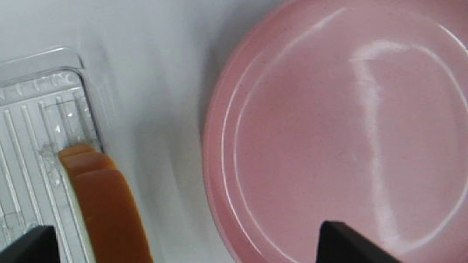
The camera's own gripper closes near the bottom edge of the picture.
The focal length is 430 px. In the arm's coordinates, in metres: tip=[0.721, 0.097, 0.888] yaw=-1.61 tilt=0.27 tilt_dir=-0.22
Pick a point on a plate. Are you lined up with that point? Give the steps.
Plate: at (337, 121)
Spot straight below the gripper: (169, 165)
Error right in the image ≈ 0.106 m
Error up in the image ≈ 0.031 m
Image right, in the arm's axes = (cos(yaw), sin(yaw)) = (cos(-1.61), sin(-1.61)) = (-0.039, -0.999)
Image up, in the arm's axes = (-sin(yaw), cos(yaw)) = (0.999, -0.039)
Move = error right * image right + error up * image up = 0.106 * (-0.039, -0.999) + 0.031 * (0.999, -0.039) = (0.027, -0.107) m
New position = tip + move = (0.721, 0.097) + (0.027, -0.107) = (0.748, -0.010) m
Distance to move = sqrt(0.027^2 + (-0.107)^2) = 0.110 m
Lined up (within 0.02 m)? 0.110 >= 0.02, so no
